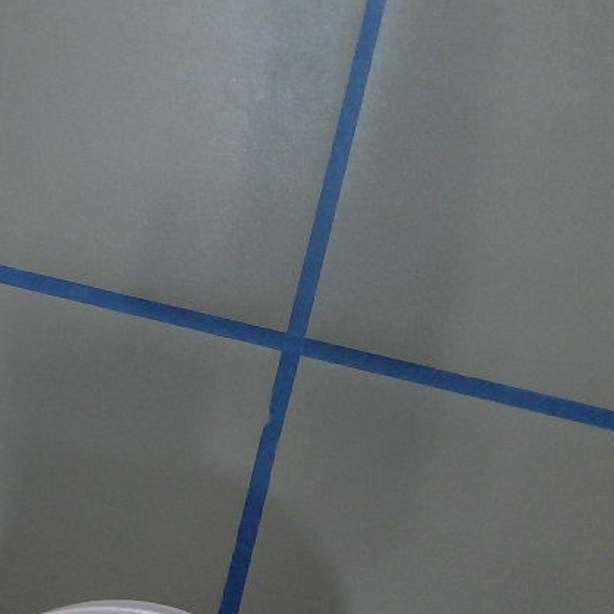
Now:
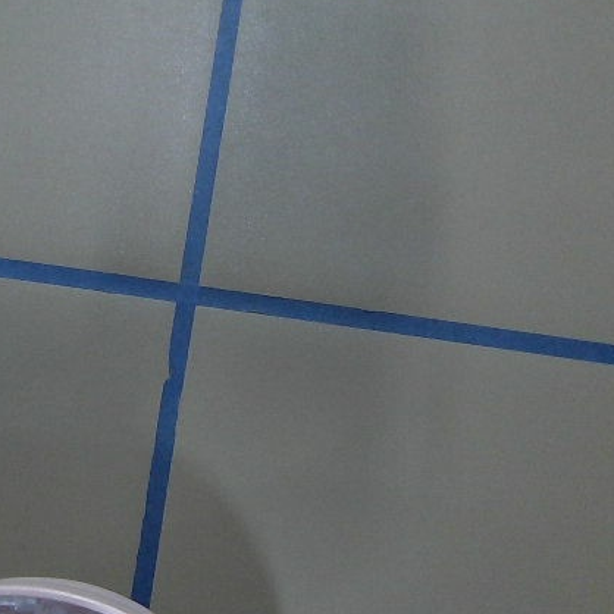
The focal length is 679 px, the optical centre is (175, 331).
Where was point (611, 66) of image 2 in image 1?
out of view
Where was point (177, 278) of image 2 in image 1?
[284, 328]
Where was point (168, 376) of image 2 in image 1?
[267, 420]
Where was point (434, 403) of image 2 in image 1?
[523, 472]
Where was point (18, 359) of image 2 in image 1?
[127, 389]
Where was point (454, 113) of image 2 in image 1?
[563, 198]
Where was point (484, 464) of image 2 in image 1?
[567, 537]
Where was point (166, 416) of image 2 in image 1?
[263, 458]
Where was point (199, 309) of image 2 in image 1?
[303, 359]
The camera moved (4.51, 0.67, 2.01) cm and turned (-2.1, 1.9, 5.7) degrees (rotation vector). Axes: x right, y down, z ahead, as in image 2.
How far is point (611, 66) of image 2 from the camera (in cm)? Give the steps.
Same point in image 1: out of view, so can't triangulate
Estimated depth ≈ 34.8 cm
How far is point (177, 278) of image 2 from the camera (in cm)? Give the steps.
Same point in image 1: (284, 328)
Lens distortion: small
With the camera's turn undone = (284, 328) rotated by (2.1, -1.9, -5.7) degrees = (259, 294)
Disparity in x = 259 − 177 = 82 px
Pixels from centre = 259 − 175 = 84 px
Depth = (focal length × move right − pixels from centre × move ahead) ÷ disparity = (679 × 4.51 − 84 × 2.01) ÷ 82 = (3062.29 − 168.84) ÷ 82 = 2893.45 ÷ 82 = 35.3 cm
